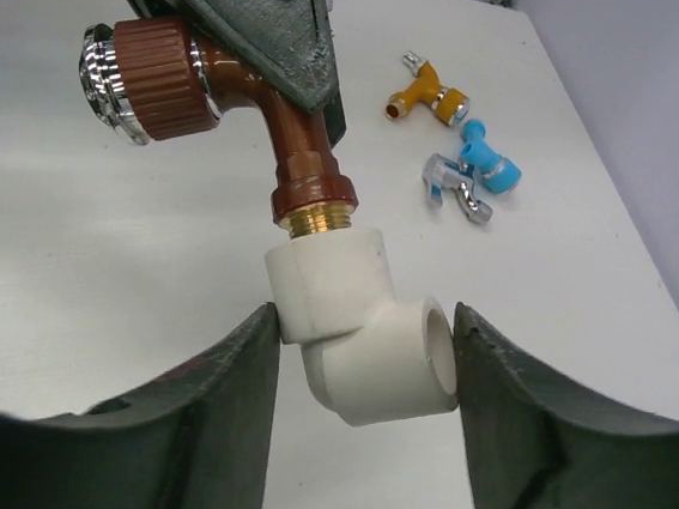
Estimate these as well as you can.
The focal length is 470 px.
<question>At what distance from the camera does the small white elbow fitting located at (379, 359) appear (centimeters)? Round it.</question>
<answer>12</answer>
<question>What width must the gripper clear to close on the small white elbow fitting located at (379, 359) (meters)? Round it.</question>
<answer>0.05</answer>
